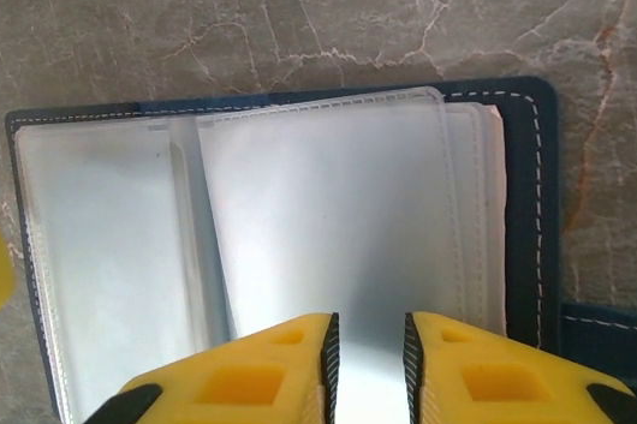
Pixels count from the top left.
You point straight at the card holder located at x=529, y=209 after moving 28 mm right and 28 mm up.
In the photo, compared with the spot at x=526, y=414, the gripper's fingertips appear higher.
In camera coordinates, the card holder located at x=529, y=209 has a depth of 83 mm.
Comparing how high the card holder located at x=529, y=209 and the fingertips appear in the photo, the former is higher.
